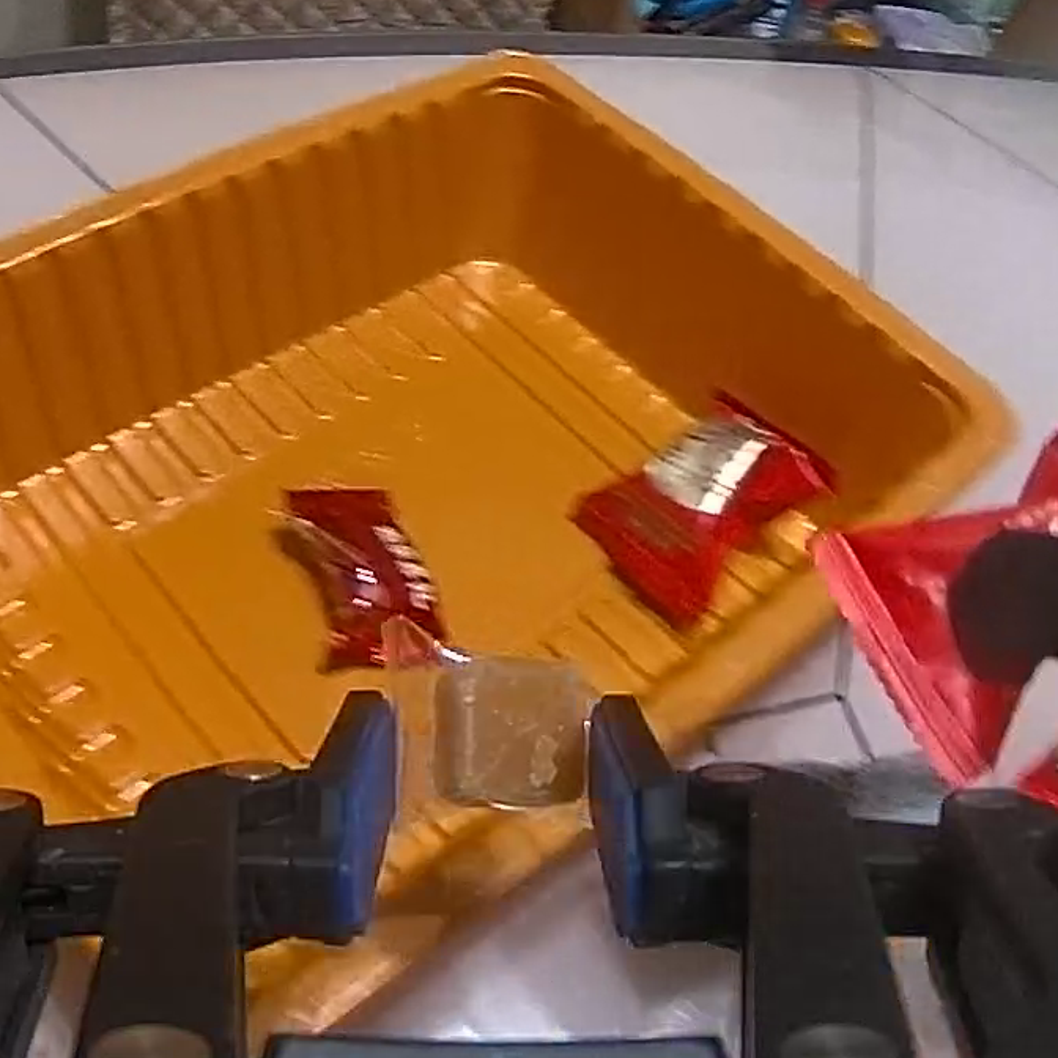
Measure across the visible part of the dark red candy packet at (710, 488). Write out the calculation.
Physical size ≈ 6.3 cm
Edges: (622, 577), (775, 425)
Size in pixels = √((775 − 622)² + (577 − 425)²) = 216 px
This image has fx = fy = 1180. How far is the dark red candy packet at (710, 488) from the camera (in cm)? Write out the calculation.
Distance = focal length × physical size ÷ size in pixels = 1180 × 6.3 ÷ 216 = 34.4 cm
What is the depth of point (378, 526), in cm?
32.3
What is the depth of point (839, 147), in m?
0.53
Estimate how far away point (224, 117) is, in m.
0.47
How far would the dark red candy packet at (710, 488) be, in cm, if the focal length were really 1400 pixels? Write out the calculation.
Distance = focal length × physical size ÷ size in pixels = 1400 × 6.3 ÷ 216 = 40.8 cm
